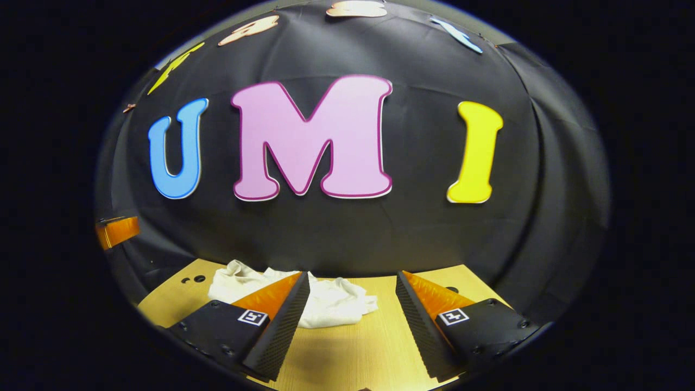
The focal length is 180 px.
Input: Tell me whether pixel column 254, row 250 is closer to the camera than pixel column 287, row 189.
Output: no
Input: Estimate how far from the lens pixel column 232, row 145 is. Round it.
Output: Close to 31 centimetres.
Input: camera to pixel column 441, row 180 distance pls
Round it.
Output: 36 centimetres.
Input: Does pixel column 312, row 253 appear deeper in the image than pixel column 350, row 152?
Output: yes
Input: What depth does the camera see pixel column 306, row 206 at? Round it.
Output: It's 37 centimetres away.
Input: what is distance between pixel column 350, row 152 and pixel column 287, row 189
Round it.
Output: Estimated: 15 centimetres.
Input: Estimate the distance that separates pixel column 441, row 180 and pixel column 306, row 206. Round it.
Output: roughly 32 centimetres
